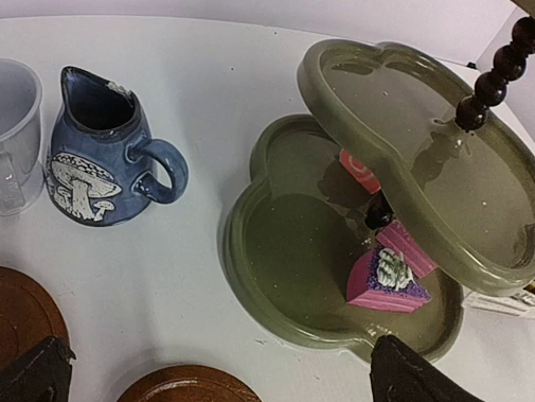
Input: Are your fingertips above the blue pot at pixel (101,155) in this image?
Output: No.
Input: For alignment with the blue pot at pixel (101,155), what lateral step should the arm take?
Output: Something like 79 millimetres to the left.
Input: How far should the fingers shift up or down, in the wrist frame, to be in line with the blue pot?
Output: 3 millimetres up.
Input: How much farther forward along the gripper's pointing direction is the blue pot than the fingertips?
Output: Looks like 146 millimetres.
